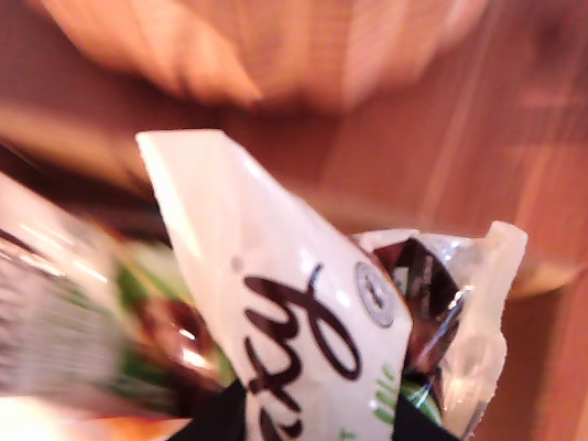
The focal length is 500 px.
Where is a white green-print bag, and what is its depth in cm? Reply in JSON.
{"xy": [294, 365], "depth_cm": 8.3}
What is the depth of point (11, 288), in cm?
15.1
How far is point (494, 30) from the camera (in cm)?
22.0
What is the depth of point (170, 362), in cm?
17.2
